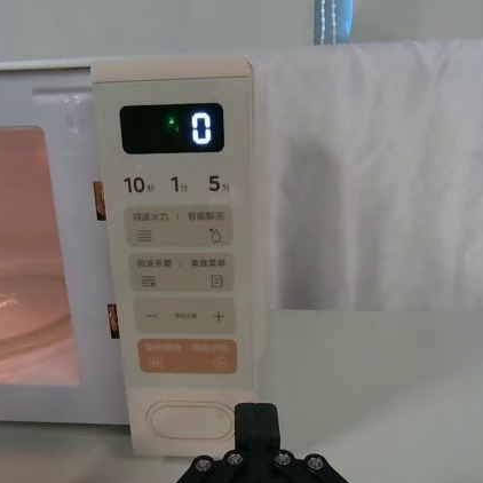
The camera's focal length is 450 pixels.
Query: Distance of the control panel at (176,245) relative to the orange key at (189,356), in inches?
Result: 2.7 inches
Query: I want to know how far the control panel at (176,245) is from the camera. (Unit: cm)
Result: 24.9 centimetres
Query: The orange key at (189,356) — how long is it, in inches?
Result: 2.3 inches
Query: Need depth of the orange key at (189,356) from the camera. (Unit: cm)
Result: 26.9 centimetres
